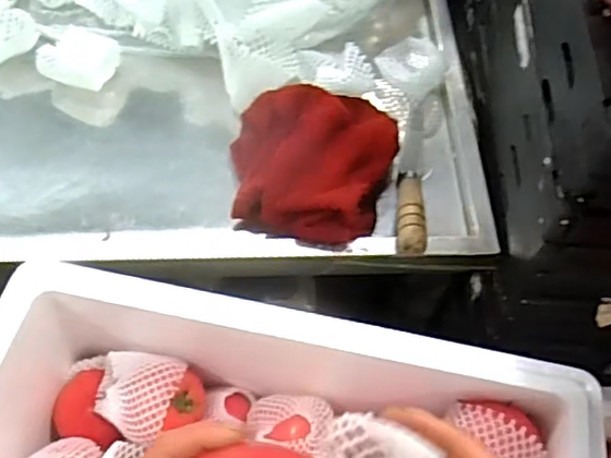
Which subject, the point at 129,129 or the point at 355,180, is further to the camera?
the point at 129,129

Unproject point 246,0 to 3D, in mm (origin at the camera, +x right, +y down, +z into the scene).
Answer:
(-62, -238, 667)

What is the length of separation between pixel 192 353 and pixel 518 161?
14.25 inches

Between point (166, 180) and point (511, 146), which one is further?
point (166, 180)

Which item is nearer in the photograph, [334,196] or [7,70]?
[334,196]

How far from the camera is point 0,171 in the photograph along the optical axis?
2.112 ft

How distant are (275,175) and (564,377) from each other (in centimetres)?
30.3

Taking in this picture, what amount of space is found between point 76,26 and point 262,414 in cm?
47.5

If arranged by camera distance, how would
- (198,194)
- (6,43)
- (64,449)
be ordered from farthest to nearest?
(6,43)
(198,194)
(64,449)

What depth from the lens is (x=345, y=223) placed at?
57.8 centimetres

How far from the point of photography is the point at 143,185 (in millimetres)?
646

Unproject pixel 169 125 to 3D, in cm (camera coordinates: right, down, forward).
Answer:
(-14.9, -11.3, 70.2)

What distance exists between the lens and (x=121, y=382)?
1.973 ft

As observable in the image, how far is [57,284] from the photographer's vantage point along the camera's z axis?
0.564 meters

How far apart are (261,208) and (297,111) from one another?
0.353ft

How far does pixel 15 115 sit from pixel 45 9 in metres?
0.152

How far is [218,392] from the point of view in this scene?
644mm

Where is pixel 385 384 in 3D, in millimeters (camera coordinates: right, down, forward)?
(75, 145, 599)

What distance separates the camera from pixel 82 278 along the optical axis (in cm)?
57.3

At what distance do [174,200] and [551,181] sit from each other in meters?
0.352

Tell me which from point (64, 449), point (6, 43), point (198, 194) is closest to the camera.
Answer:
point (64, 449)

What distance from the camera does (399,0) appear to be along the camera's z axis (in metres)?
0.784

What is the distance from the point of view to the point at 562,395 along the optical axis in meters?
0.515
